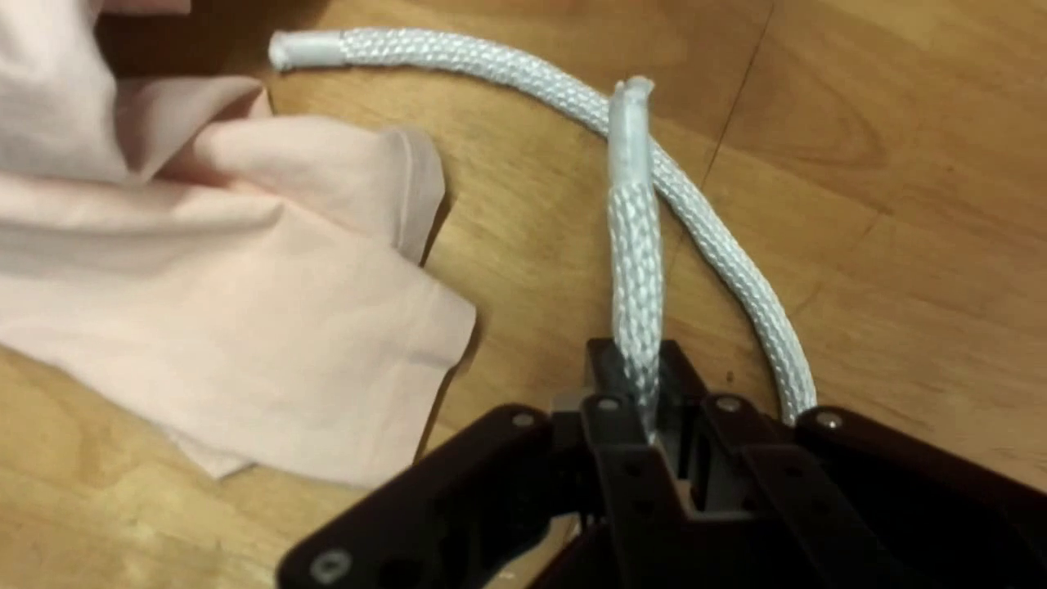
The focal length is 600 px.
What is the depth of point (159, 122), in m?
0.19
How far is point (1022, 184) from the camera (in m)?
0.27
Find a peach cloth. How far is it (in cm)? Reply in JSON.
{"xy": [287, 285], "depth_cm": 21.1}
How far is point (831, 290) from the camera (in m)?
0.26
